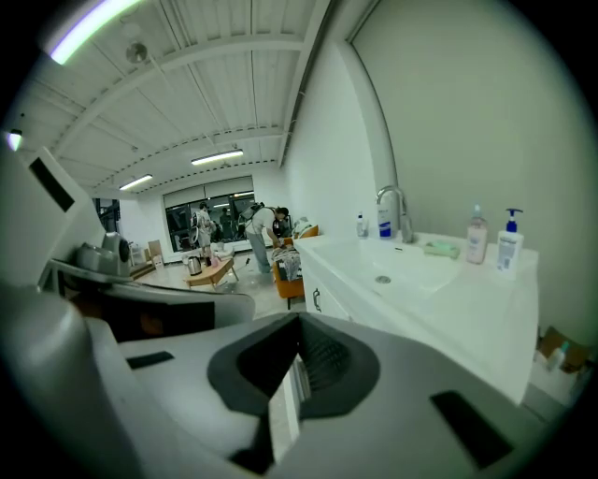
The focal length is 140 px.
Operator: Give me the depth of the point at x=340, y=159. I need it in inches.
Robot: About 42.3 in from the camera.
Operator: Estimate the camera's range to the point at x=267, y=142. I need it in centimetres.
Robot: Approximately 297.2 cm.
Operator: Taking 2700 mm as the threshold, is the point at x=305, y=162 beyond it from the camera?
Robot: No
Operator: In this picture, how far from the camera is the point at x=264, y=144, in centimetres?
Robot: It's about 303.7 cm away.
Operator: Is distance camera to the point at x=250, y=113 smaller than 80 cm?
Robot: No
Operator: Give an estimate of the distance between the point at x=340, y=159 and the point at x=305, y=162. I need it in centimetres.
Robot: Close to 111.8 cm.
